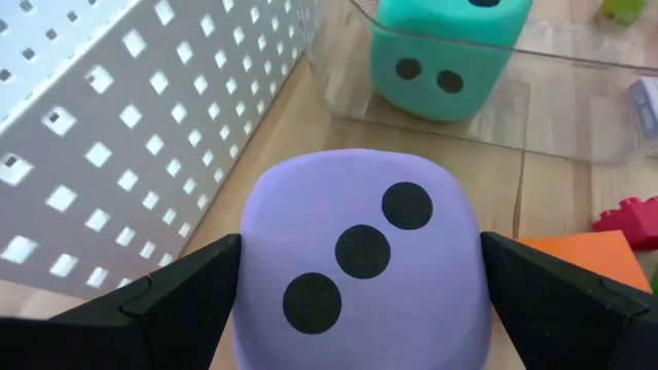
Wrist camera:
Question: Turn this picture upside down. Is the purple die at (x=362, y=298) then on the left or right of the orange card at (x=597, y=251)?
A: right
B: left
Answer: A: right

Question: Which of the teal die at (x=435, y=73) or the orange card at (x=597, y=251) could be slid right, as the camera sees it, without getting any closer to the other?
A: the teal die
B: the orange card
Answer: B: the orange card

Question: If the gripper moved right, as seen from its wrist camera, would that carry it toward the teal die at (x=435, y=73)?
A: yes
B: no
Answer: A: yes

